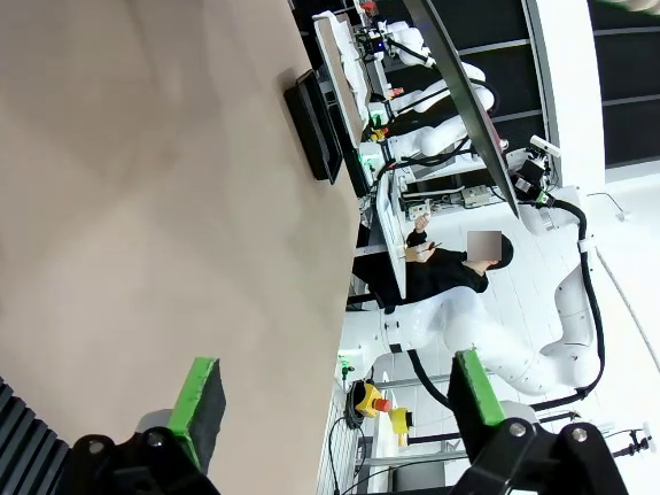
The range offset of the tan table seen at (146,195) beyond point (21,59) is 11 centimeters.
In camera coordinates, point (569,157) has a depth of 400 centimeters.
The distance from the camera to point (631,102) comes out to 340 centimeters.
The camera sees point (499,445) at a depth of 9 centimeters.
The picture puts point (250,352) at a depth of 39 centimeters.
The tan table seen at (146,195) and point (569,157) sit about 473 centimeters from each other.
